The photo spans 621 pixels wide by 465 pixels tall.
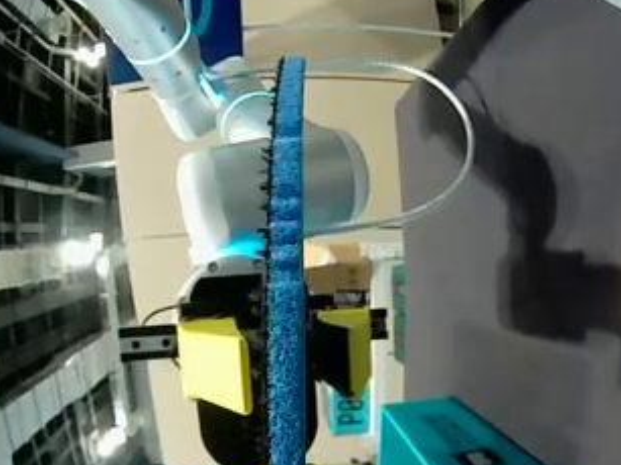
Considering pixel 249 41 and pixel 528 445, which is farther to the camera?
pixel 249 41

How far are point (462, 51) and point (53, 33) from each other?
728.7 cm

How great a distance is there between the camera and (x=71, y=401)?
5571mm

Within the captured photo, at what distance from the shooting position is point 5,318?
4.59 metres

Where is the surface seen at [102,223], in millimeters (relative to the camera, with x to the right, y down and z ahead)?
(-3563, -257, 6766)

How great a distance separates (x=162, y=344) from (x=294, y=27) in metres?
2.27

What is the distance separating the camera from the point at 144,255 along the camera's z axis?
7.309 ft

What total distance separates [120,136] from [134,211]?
415 millimetres

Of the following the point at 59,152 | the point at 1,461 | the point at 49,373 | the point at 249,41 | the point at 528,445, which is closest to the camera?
the point at 528,445

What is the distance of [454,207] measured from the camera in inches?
28.71

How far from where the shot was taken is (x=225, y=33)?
1771mm

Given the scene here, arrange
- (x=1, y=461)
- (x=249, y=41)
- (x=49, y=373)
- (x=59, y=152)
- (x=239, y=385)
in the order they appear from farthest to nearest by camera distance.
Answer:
(x=59, y=152), (x=49, y=373), (x=1, y=461), (x=249, y=41), (x=239, y=385)

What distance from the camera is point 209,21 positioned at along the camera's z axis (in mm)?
1730

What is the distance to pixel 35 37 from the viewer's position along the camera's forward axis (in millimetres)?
5137

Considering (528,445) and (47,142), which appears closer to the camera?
(528,445)

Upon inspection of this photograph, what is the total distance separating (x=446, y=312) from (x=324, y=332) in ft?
2.04

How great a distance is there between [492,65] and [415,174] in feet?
1.28

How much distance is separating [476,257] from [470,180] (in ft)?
0.41

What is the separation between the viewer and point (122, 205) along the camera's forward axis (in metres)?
2.15

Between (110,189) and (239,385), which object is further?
(110,189)

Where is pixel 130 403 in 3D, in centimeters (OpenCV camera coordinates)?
(-325.0, 298.4, 674.4)

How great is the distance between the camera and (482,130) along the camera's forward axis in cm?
61.1

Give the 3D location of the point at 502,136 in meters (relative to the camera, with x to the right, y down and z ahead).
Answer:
(0.267, -0.143, 0.550)
